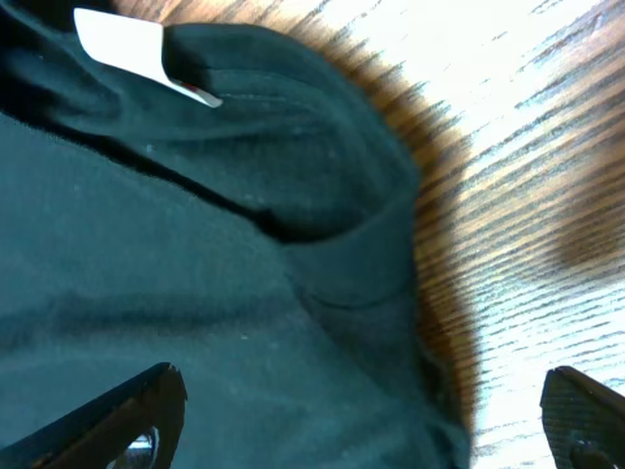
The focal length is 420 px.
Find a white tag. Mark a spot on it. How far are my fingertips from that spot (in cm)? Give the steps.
Where the fingertips would meet: pixel (361, 388), depth: about 9.5 cm
White tag: pixel (121, 39), depth: about 12.5 cm
Ahead = object depth - fingertip depth = 12.5 - 9.5 = 3.0 cm
Right of the fingertips: about -7.1 cm
Down from the fingertips: about -9.2 cm
Total distance = sqrt(ahead^2 + right^2 + down^2) = sqrt(3.0^2 + (-7.1)^2 + (-9.2)^2) = 12.0 cm
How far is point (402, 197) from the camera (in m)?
0.121
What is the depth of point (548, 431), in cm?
9.3
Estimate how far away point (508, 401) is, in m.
0.138
